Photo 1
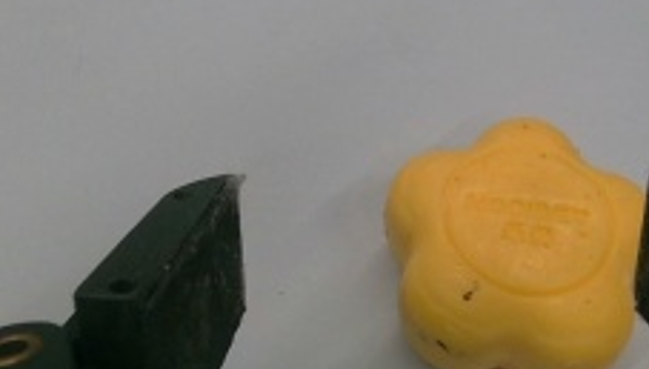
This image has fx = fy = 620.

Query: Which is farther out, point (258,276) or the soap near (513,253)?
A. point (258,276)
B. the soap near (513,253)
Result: A. point (258,276)
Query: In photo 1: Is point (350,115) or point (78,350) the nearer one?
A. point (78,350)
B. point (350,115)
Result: A. point (78,350)
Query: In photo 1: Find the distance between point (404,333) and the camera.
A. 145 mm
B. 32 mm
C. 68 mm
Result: A. 145 mm
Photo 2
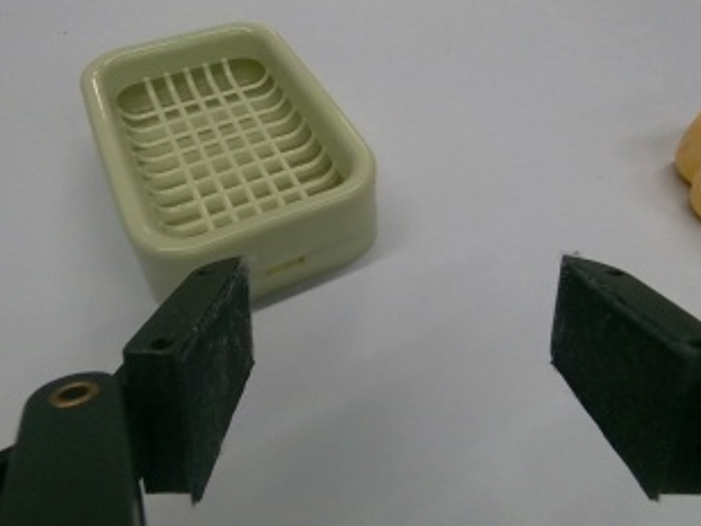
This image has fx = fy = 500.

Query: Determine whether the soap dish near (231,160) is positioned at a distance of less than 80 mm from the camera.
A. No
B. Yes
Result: A. No
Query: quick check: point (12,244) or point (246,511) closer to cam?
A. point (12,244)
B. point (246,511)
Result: B. point (246,511)
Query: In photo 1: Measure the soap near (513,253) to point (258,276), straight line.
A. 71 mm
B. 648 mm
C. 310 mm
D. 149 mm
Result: A. 71 mm
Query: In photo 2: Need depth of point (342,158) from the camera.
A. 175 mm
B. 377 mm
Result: A. 175 mm
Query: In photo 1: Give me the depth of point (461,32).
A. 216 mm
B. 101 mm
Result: A. 216 mm
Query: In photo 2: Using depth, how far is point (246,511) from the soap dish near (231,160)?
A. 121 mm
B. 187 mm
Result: A. 121 mm
